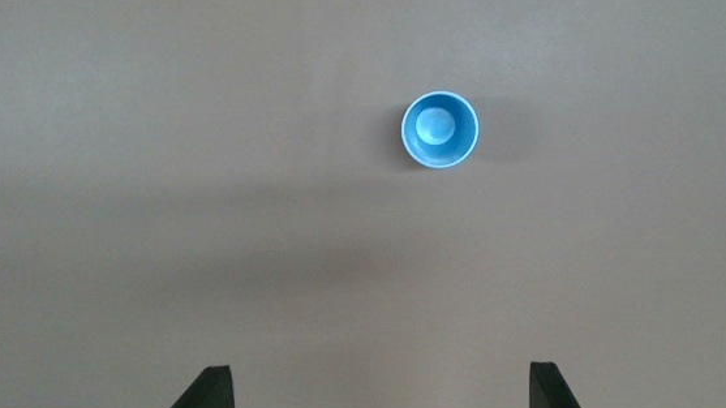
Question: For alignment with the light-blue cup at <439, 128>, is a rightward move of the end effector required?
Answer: yes

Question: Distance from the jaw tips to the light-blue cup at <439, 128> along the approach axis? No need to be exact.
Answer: ~42 centimetres

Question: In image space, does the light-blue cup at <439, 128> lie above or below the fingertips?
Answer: above

